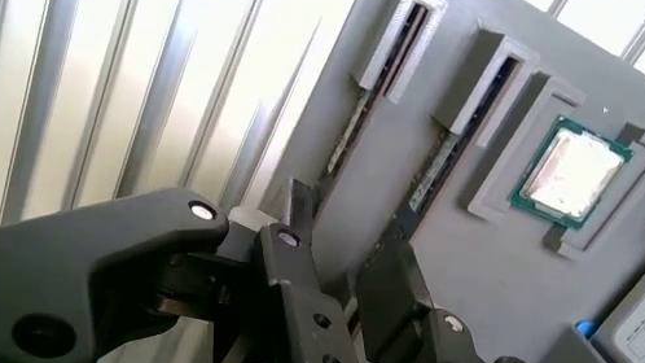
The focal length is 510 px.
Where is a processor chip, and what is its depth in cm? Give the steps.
Position in the image: (574, 166)
Opposite edges: (546, 218), (595, 134)
Size in the image = √((595 − 546)² + (218 − 134)²) = 97 px
Real size ≈ 3.6 cm
Distance from the camera = focal length × real size ÷ size in the image = 510 × 3.6 ÷ 97 = 18.9 cm
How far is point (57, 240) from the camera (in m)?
0.077
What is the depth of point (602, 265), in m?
0.234
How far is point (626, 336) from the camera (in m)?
0.228
